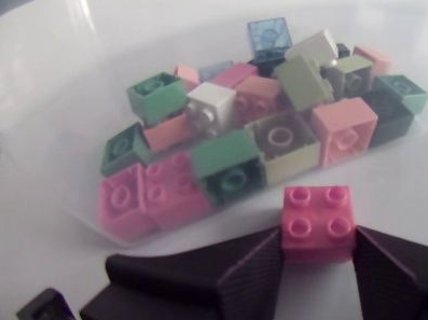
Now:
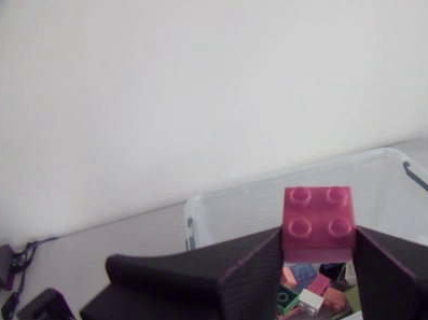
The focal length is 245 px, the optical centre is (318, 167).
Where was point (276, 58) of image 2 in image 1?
out of view
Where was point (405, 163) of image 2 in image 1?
out of view
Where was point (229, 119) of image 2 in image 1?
out of view
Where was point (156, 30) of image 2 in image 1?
out of view
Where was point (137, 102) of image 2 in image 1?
out of view
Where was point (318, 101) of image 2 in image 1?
out of view
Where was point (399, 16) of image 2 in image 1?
out of view
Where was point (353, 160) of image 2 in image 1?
out of view
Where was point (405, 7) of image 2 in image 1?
out of view
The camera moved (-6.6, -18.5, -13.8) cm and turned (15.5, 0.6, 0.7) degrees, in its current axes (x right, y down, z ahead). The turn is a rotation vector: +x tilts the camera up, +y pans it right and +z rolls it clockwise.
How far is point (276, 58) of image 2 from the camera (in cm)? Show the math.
Same point in image 1: out of view, so can't triangulate
Depth by eye ≈ 44.1 cm
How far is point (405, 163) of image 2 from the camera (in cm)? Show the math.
Same point in image 1: out of view, so can't triangulate
Depth by eye ≈ 31.8 cm
